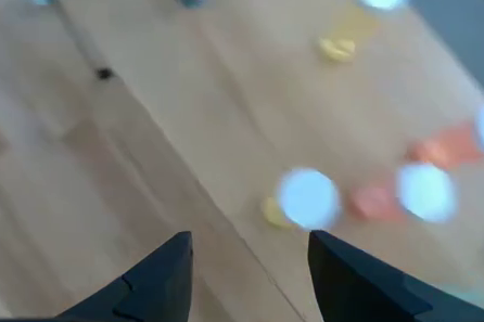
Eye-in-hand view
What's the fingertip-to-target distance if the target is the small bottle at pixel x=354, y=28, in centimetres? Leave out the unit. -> 16.0
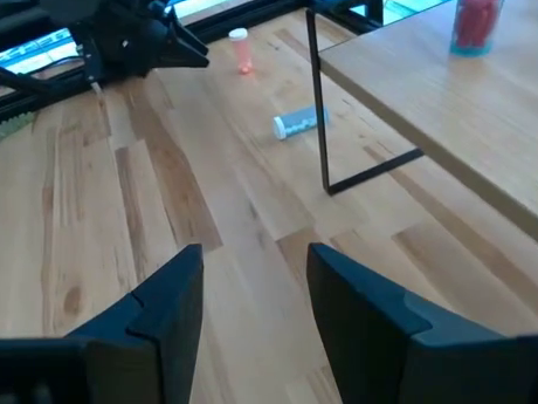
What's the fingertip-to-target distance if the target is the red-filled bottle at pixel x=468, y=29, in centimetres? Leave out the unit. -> 21.7
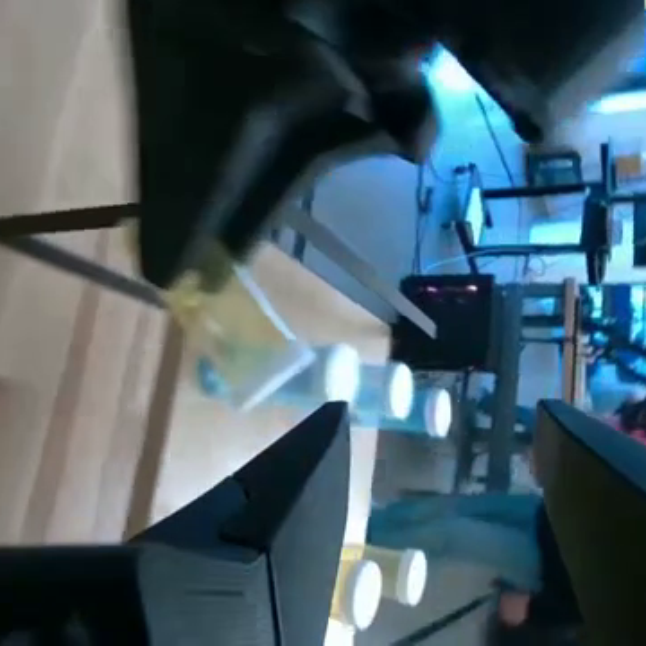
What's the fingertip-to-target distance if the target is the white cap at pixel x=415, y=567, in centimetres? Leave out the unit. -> 21.8
